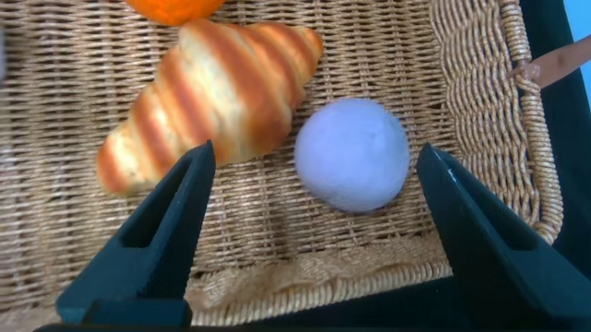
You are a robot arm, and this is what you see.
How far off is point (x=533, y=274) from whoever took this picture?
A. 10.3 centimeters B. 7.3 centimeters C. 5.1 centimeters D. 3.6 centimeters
B. 7.3 centimeters
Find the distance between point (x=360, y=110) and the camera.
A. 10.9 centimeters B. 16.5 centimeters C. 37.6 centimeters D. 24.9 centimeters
B. 16.5 centimeters
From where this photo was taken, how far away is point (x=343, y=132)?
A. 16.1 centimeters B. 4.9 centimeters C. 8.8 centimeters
A. 16.1 centimeters
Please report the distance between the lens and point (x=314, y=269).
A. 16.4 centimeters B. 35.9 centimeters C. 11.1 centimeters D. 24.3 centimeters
A. 16.4 centimeters
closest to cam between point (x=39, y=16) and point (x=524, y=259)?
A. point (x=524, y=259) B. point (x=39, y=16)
A. point (x=524, y=259)
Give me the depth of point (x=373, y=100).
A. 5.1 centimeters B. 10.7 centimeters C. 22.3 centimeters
C. 22.3 centimeters
